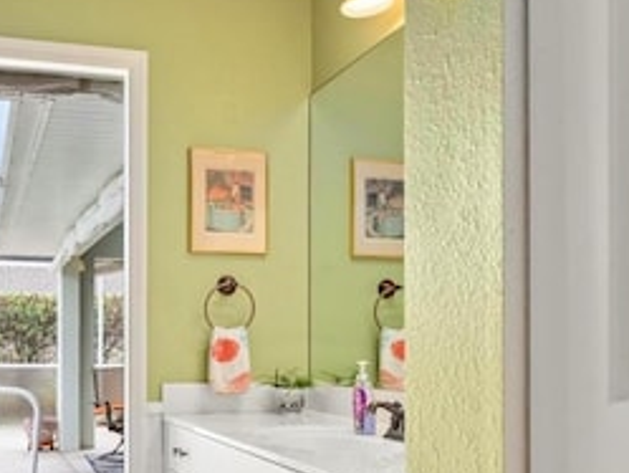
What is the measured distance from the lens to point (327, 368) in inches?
105

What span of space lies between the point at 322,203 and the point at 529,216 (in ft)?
5.91

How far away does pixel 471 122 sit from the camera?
1053 mm

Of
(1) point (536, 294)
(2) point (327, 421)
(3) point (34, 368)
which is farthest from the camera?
(3) point (34, 368)

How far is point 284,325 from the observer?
9.04ft

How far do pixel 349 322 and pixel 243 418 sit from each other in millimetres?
500

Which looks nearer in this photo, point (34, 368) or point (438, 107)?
point (438, 107)

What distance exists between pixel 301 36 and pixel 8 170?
3.09m

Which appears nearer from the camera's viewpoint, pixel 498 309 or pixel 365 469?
pixel 498 309

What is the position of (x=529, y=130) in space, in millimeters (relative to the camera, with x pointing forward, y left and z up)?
(988, -245, 120)

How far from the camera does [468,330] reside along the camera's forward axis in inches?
40.4

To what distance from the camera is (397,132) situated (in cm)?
241

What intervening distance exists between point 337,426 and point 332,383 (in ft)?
0.83

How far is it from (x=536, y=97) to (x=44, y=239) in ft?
26.8

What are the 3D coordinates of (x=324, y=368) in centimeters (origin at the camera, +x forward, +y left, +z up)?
(268, -3, -49)

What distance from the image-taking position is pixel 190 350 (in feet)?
8.44

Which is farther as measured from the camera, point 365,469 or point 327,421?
point 327,421

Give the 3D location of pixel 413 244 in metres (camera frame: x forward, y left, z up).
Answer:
(1.16, -0.14, -0.02)

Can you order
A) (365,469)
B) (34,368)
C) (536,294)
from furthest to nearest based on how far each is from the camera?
1. (34,368)
2. (365,469)
3. (536,294)

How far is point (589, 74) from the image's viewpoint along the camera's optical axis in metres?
0.92

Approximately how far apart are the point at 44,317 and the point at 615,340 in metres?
9.81

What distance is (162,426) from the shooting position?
2.48 meters

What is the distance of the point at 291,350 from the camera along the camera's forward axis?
108 inches
